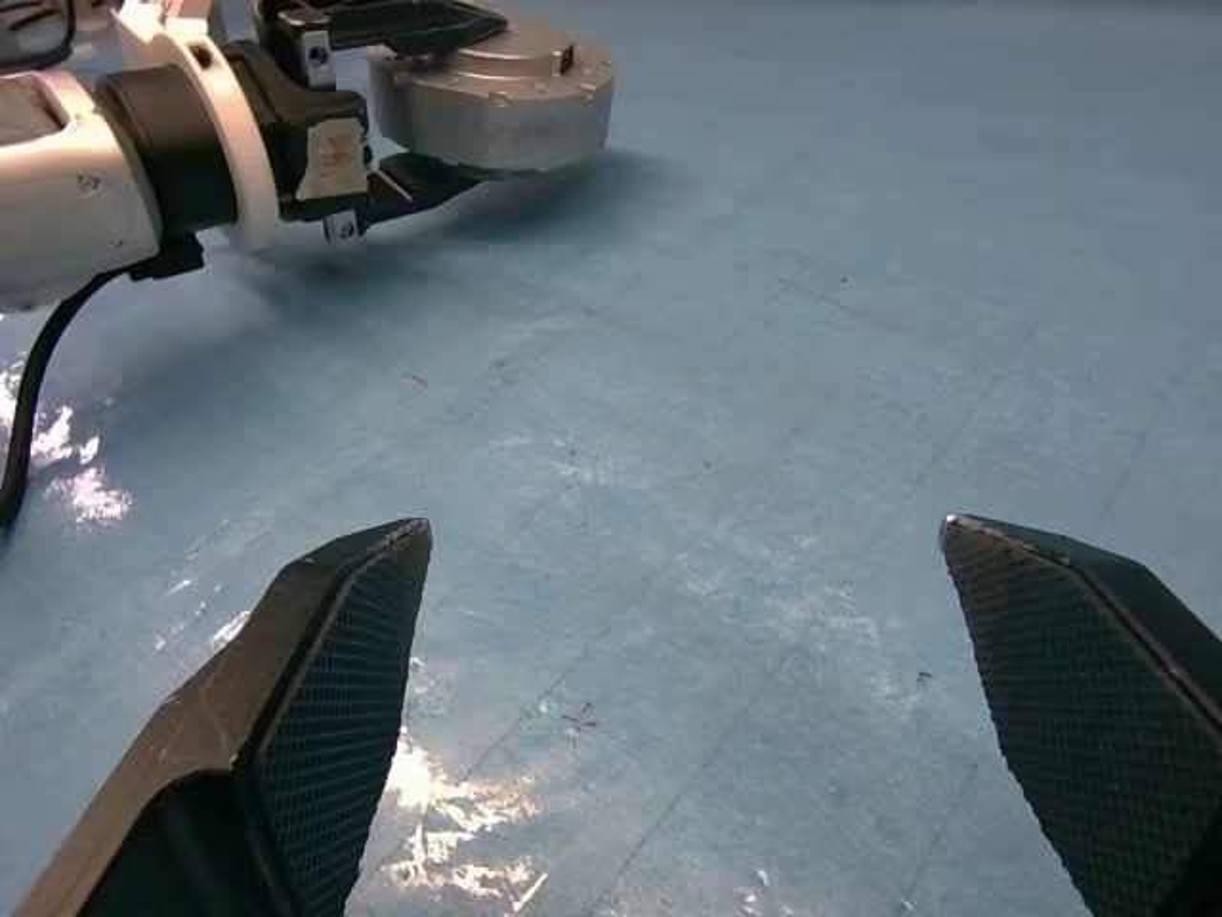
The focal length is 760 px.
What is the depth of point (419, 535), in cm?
9.7
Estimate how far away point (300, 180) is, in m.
0.234
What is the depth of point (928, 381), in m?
0.202
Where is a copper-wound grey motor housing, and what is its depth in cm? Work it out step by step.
Pixel: (516, 104)
Opposite edges: (483, 40), (511, 179)
Span in pixels = √((511 - 483)² + (179 - 40)²) = 142 px
True span ≈ 4.8 cm
Depth = focal length · true span / span in pixels = 760 · 4.8 / 142 = 25.7 cm
